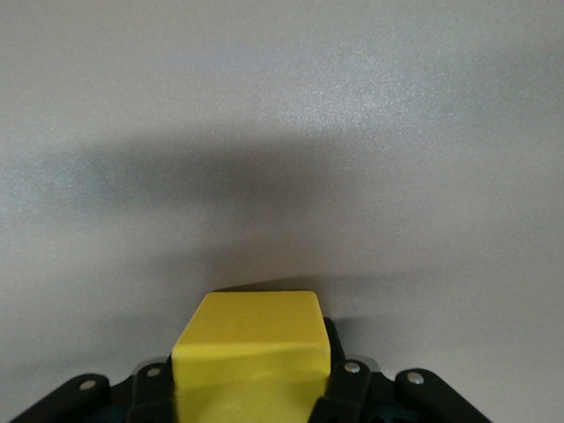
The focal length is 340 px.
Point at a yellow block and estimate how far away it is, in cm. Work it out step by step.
Position in the image: (251, 354)
Opposite edges: (172, 356), (330, 356)
Span in pixels = 330 − 172 = 158 px
True span ≈ 4.9 cm
Distance from the camera = focal length × true span ÷ span in pixels = 340 × 4.9 ÷ 158 = 10.5 cm
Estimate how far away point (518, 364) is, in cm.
15.5
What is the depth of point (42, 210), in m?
0.14
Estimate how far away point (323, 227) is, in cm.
14.4
